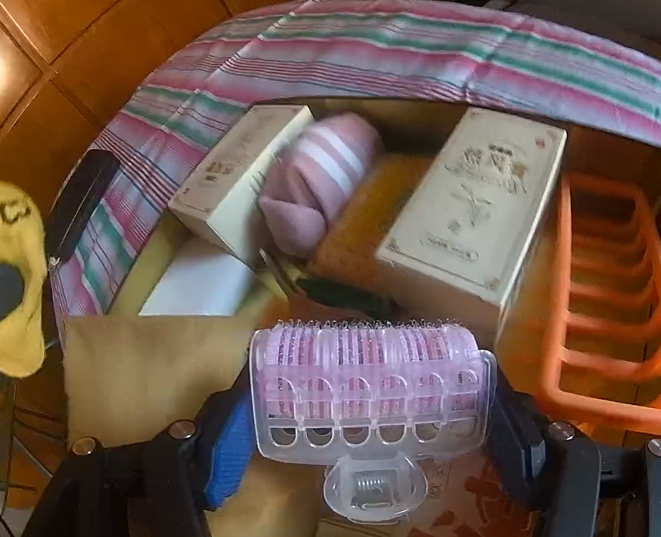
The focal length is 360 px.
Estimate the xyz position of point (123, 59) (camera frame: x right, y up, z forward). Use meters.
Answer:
(-0.444, 0.420, 0.564)

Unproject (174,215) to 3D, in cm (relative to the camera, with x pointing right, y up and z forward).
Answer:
(-10.2, 3.3, 21.6)

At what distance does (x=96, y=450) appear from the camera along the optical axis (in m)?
0.069

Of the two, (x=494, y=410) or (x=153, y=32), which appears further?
(x=153, y=32)

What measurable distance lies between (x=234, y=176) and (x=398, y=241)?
0.111 metres

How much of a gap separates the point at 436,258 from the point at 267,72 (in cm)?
34.5

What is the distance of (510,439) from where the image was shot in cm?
7.3

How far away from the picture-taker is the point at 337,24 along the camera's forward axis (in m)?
0.374

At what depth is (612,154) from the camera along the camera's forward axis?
0.132 m

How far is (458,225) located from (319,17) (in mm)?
432

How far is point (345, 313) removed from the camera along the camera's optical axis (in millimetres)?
168

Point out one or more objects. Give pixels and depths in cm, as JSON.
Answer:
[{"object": "pink hair roller", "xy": [369, 379], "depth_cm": 9.9}]

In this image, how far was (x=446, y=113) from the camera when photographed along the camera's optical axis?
179 mm

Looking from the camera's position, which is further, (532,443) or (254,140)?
(254,140)

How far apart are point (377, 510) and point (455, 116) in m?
0.188

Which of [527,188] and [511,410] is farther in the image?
[527,188]

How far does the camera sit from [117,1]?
1.554 feet

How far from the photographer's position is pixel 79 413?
0.381 feet
